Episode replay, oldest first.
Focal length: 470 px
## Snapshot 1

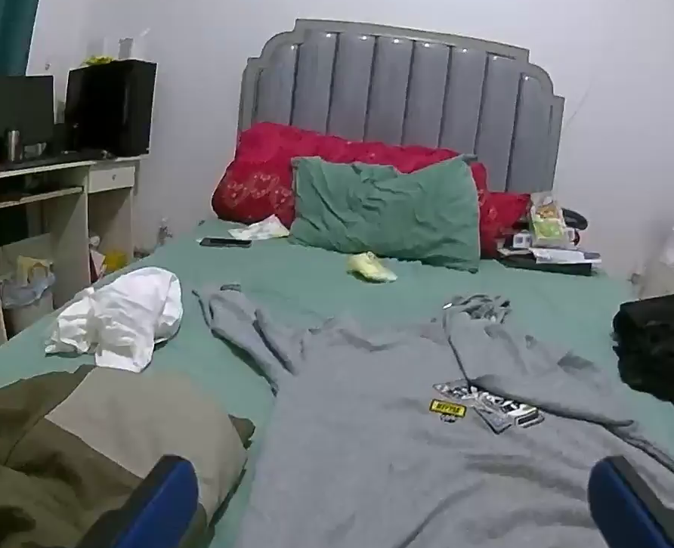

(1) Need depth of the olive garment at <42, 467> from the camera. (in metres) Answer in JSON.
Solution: {"value_m": 0.31}
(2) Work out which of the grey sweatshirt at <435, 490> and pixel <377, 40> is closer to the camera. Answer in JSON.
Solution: {"value": "grey sweatshirt at <435, 490>"}
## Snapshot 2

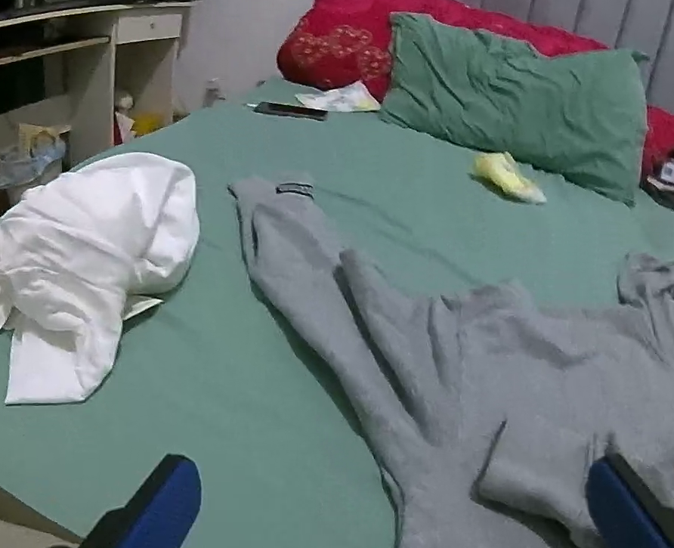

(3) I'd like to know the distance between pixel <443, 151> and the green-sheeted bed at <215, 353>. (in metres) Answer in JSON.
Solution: {"value_m": 0.70}
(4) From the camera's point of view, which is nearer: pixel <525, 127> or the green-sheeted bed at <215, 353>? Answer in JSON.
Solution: {"value": "green-sheeted bed at <215, 353>"}
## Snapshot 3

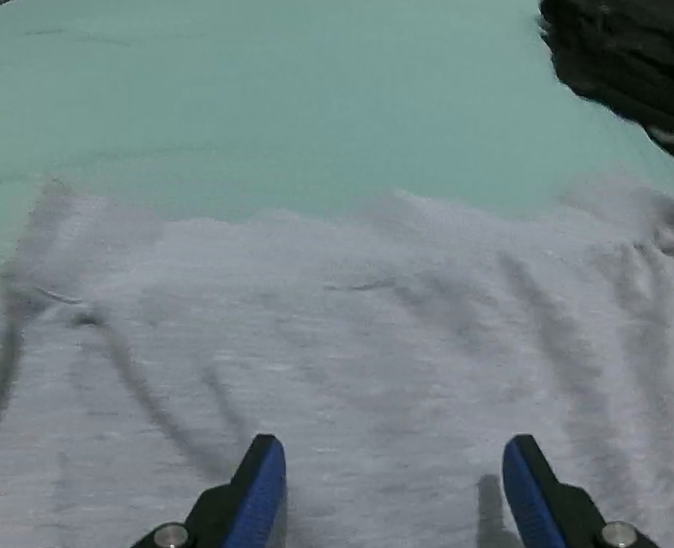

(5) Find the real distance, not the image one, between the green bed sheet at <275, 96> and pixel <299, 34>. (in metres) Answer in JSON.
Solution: {"value_m": 0.16}
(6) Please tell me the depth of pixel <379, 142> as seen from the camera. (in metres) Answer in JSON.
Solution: {"value_m": 0.36}
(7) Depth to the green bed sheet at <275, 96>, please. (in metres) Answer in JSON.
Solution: {"value_m": 0.39}
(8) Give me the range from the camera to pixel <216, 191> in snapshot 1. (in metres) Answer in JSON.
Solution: {"value_m": 1.70}
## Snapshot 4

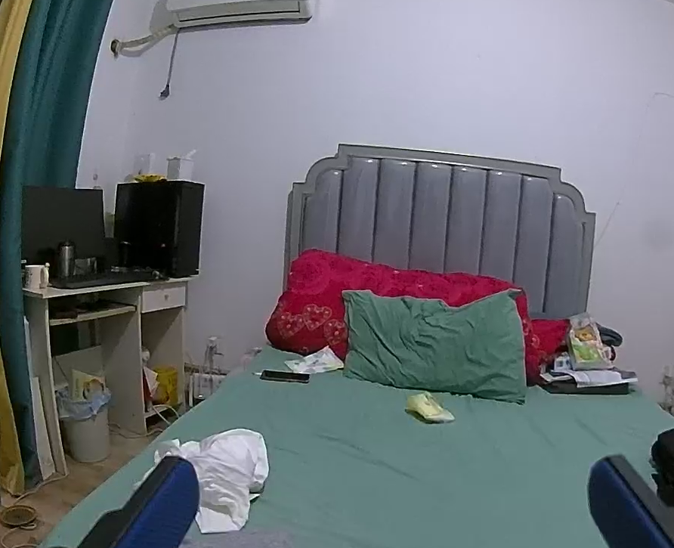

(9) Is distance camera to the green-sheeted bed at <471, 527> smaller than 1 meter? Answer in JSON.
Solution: {"value": true}
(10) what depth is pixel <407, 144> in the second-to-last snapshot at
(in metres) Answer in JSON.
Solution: {"value_m": 0.36}
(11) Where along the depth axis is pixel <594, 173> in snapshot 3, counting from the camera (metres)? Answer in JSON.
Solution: {"value_m": 0.37}
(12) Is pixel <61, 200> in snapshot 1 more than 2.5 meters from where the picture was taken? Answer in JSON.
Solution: {"value": false}
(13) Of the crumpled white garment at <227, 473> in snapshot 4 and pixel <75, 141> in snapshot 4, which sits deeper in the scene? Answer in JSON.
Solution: {"value": "pixel <75, 141> in snapshot 4"}
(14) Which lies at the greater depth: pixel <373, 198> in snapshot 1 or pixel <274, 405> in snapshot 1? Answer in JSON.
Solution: {"value": "pixel <373, 198> in snapshot 1"}
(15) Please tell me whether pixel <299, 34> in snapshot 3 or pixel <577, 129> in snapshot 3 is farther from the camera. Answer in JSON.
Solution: {"value": "pixel <299, 34> in snapshot 3"}
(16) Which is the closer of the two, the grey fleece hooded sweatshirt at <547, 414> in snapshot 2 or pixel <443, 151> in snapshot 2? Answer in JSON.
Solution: {"value": "grey fleece hooded sweatshirt at <547, 414> in snapshot 2"}
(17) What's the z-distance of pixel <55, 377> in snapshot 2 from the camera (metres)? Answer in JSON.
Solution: {"value_m": 0.28}
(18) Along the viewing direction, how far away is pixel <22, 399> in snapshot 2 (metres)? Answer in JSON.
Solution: {"value_m": 0.26}
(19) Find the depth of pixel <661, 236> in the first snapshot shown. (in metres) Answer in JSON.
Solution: {"value_m": 2.06}
